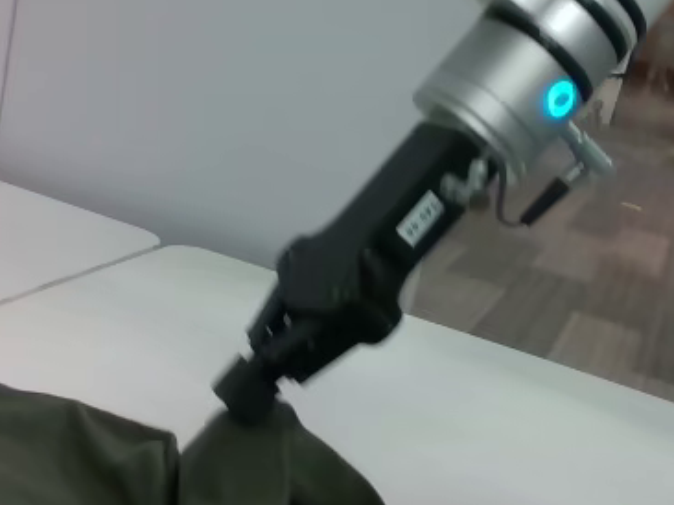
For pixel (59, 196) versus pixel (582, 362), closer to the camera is pixel (59, 196).
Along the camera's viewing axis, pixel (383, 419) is 66 cm out.
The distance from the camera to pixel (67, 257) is 81 cm.
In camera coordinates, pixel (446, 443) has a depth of 64 cm.
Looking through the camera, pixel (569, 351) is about 301 cm away.
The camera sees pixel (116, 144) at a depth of 95 cm.
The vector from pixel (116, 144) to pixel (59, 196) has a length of 7 cm.
